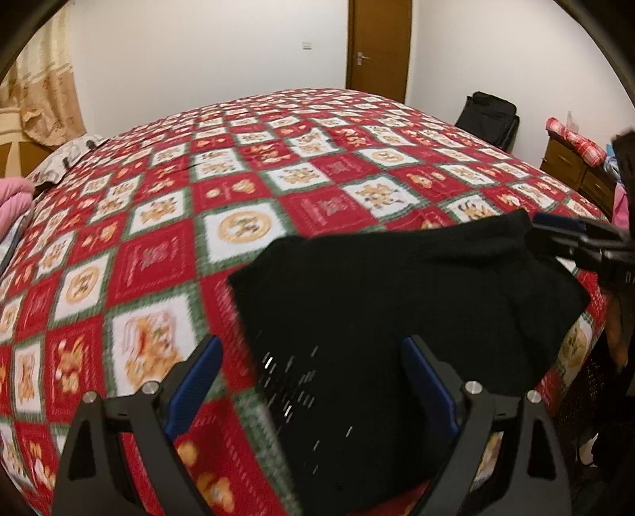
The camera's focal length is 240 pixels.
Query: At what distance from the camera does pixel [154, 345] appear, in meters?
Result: 0.141 meters
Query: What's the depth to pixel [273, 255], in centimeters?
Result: 14.3 centimeters
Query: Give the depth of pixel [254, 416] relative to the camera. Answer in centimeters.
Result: 12.0 centimeters
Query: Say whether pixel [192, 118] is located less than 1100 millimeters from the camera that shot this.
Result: Yes
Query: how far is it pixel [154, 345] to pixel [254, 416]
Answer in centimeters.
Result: 8.7 centimeters
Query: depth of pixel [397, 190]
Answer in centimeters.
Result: 28.7 centimeters
